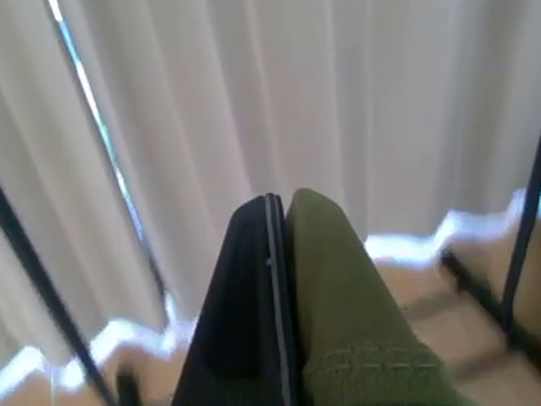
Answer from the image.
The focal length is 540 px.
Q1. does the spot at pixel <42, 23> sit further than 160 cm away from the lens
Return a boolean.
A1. false

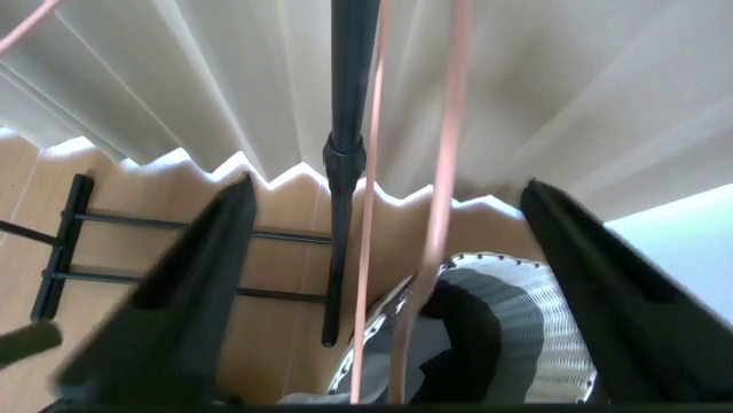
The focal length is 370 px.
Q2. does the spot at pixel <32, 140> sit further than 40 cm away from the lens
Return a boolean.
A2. true

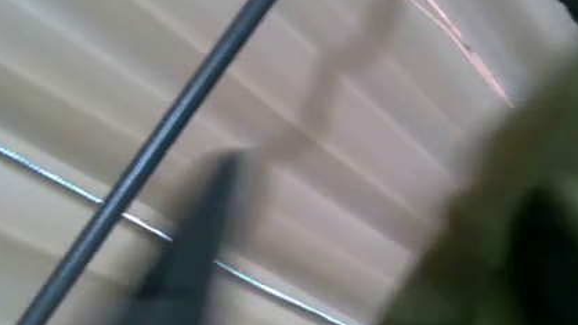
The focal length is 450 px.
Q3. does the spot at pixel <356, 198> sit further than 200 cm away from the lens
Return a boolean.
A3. false

